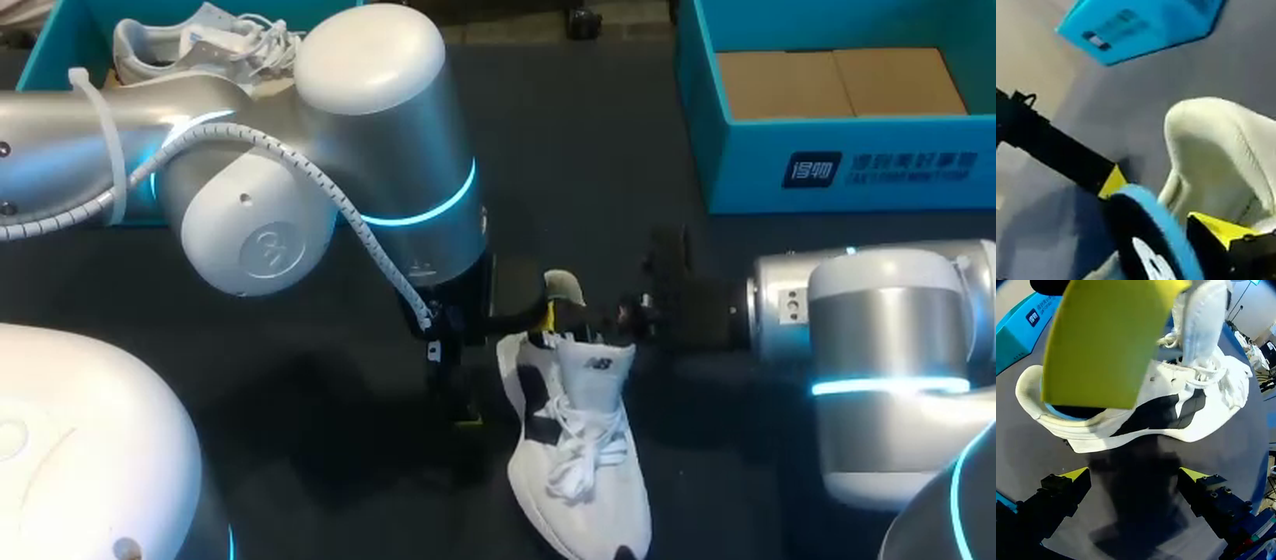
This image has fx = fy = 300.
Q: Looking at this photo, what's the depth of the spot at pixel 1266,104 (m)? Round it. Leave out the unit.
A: 0.23
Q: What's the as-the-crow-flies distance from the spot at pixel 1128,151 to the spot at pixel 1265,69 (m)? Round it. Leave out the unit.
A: 0.20
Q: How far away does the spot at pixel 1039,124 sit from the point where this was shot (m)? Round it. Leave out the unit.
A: 0.15
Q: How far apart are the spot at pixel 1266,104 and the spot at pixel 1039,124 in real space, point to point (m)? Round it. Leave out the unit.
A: 0.18
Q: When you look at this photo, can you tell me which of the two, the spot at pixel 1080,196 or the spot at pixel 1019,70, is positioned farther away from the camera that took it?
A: spot at pixel 1019,70
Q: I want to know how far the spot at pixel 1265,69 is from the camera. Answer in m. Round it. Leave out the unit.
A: 0.25
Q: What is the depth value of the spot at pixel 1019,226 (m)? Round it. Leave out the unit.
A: 0.59
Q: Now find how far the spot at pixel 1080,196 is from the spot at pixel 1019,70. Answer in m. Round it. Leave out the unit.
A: 1.31
